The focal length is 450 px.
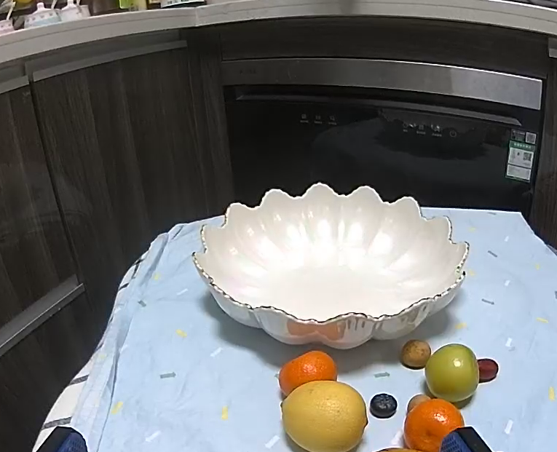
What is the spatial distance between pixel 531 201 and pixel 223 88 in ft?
1.978

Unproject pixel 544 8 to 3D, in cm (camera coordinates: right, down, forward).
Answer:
(38.0, -33.4, 51.1)

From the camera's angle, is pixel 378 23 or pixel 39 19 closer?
pixel 378 23

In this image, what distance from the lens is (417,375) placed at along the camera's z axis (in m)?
0.362

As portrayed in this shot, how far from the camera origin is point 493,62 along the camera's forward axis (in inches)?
24.10

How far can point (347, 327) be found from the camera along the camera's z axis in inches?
13.63

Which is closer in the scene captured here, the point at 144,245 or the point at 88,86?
the point at 88,86

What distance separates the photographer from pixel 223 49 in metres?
0.819

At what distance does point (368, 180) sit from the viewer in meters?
0.807

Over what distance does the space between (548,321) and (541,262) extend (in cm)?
12.3

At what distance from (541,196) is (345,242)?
0.375 metres

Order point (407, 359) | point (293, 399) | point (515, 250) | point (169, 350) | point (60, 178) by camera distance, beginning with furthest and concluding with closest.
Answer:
point (60, 178) → point (515, 250) → point (169, 350) → point (407, 359) → point (293, 399)

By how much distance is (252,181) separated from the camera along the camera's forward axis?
922 mm

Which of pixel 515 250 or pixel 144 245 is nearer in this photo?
pixel 515 250

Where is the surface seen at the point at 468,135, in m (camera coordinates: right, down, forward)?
(0.309, -0.159, 0.681)

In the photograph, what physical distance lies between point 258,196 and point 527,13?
0.627 metres

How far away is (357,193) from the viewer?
575 mm

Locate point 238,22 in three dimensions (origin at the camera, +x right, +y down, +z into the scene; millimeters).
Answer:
(-71, -385, 780)

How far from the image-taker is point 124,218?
737 millimetres

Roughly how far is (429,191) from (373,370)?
0.464 metres

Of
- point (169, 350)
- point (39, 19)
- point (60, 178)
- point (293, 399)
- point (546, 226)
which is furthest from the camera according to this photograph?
point (39, 19)

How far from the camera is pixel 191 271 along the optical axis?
533 millimetres

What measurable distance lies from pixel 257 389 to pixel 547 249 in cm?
43.3
